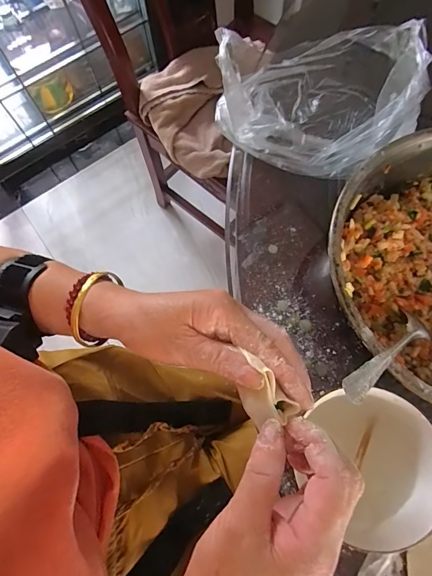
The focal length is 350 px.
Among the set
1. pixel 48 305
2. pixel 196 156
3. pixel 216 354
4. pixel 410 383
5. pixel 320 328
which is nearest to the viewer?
pixel 216 354

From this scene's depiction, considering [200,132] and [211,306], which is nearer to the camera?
[211,306]

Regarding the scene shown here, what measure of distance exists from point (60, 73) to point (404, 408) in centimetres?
152.2

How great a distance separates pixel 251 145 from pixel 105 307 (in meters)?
0.25

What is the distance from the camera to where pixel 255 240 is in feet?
1.23

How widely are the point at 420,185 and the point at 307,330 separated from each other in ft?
0.59

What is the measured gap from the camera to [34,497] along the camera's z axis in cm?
18.6

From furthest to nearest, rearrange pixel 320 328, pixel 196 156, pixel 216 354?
pixel 196 156, pixel 320 328, pixel 216 354

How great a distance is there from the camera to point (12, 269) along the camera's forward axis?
285mm

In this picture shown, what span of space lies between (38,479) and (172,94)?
2.558 feet

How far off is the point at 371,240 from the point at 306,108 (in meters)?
0.20

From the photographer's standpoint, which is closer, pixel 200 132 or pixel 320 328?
pixel 320 328

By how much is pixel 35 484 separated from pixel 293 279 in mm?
270

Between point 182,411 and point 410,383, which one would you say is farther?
point 182,411

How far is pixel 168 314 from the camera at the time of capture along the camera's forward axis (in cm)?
21.9

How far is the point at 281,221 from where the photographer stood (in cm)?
38.0

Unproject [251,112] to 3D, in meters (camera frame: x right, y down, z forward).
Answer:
(0.040, -0.197, 0.399)

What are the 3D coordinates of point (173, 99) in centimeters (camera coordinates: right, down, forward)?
(-9.2, -40.9, 76.7)

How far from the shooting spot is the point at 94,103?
1.33m

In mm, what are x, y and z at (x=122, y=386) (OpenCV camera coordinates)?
(-107, 113, 403)

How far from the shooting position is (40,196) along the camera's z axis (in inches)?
51.20

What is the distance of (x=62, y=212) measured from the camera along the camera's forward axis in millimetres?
1323

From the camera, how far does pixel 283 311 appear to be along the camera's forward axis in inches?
13.80
